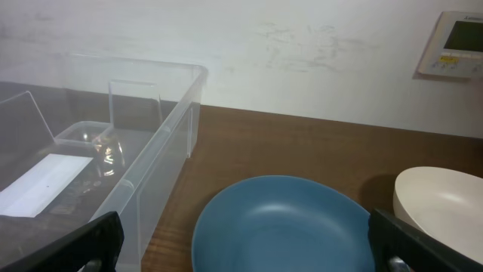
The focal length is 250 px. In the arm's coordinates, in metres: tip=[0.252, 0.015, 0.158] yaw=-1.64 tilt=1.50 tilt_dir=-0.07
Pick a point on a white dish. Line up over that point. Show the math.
White dish: at (438, 193)
Going straight down, the gripper lands: below the image
Gap right in the image ≈ 0.322 m
Gap up in the image ≈ 0.226 m
Image right, in the arm's axes = (cos(yaw), sin(yaw)) = (cos(-1.64), sin(-1.64)) = (-0.069, -0.998)
Image up, in the arm's axes = (-sin(yaw), cos(yaw)) = (0.998, -0.069)
Move = gap right · image right + gap up · image up = 0.322 · (-0.069, -0.998) + 0.226 · (0.998, -0.069) = (0.203, -0.337) m
Target = tip + move = (0.252, 0.015) + (0.203, -0.337) = (0.455, -0.322) m
Distance to move = √(0.203² + (-0.337)²) = 0.393 m
Lined up already (within 0.02 m)? 0.393 ≥ 0.02, so no
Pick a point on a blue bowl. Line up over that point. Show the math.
Blue bowl: at (279, 225)
Going straight down, the gripper lands: below the image
Gap right in the image ≈ 0.064 m
Gap up in the image ≈ 0.152 m
Image right, in the arm's axes = (cos(yaw), sin(yaw)) = (cos(-1.64), sin(-1.64)) = (-0.069, -0.998)
Image up, in the arm's axes = (-sin(yaw), cos(yaw)) = (0.998, -0.069)
Move = gap right · image right + gap up · image up = 0.064 · (-0.069, -0.998) + 0.152 · (0.998, -0.069) = (0.147, -0.074) m
Target = tip + move = (0.252, 0.015) + (0.147, -0.074) = (0.399, -0.059) m
Distance to move = √(0.147² + (-0.074)²) = 0.165 m
Lined up already (within 0.02 m)? 0.165 ≥ 0.02, so no
